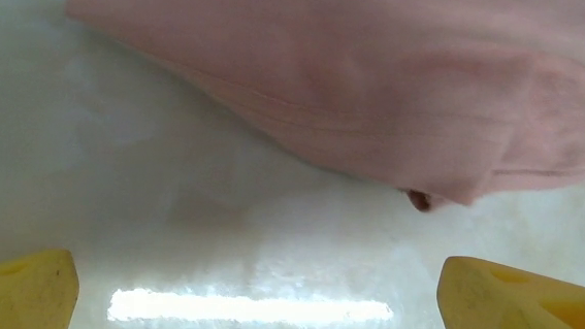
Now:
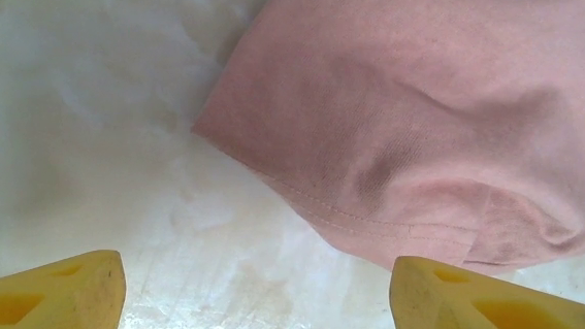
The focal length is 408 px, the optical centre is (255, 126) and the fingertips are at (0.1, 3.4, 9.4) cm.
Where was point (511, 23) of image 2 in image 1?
out of view
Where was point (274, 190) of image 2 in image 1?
[211, 90]
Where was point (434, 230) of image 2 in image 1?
[444, 124]
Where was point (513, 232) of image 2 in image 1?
[578, 127]
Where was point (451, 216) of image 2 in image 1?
[468, 102]
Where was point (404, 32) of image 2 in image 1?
out of view
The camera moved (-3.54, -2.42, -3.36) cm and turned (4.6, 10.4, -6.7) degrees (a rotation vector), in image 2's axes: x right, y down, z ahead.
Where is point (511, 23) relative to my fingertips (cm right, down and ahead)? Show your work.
Same point in image 1: out of view, so can't triangulate
Depth: about 14.5 cm
Right of the camera = (x - centre x) * depth / focal length = (511 - 255) * 14.5 / 408 = 9.1 cm
Down from the camera = (y - centre y) * depth / focal length = (23 - 126) * 14.5 / 408 = -3.7 cm
From the fingertips = (right, down, depth) - fingertips = (9.1, -3.7, 14.5) - (0.1, 3.4, 9.4) = (9.0, -7.1, 5.1) cm
Between the fingers? no
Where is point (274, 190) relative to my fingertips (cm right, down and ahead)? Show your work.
Same point in image 1: (211, 90)
Lens distortion: small
Without the rotation = (211, 90) rotated by (-4.6, -10.4, 6.7) degrees = (137, 113)
Shift in x = 137 - 274 = -137 px
Pixels from centre = 137 - 255 = -118 px
Depth = (focal length * move right - pixels from centre * move ahead) / shift = (408 * (-3.54) - (-118) * (-3.36)) / (-137) = (-1444.32 - 396.48) / (-137) = -1840.8 / (-137) = 13.4 cm
Right of the camera = (x - centre x) * depth / focal length = (274 - 255) * 13.4 / 408 = 0.6 cm
Down from the camera = (y - centre y) * depth / focal length = (190 - 126) * 13.4 / 408 = 2.1 cm
From the fingertips = (right, down, depth) - fingertips = (0.6, 2.1, 13.4) - (0.1, 3.4, 9.4) = (0.5, -1.3, 4.0) cm
Between the fingers? no
